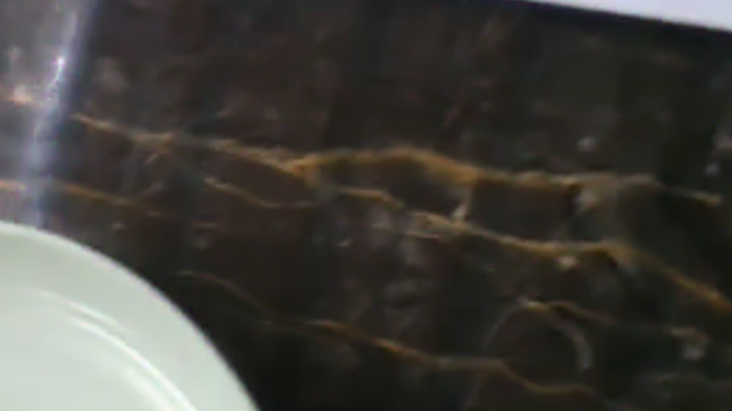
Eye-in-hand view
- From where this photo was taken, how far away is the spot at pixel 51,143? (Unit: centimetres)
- About 33.7 cm.
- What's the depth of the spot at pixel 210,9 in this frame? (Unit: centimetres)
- About 32.8 cm.
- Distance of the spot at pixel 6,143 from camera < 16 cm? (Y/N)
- N.
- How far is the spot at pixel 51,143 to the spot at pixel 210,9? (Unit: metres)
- About 0.057 m.
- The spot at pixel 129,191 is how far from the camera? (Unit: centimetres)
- About 32.9 cm.
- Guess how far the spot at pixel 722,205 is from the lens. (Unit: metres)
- About 0.291 m.
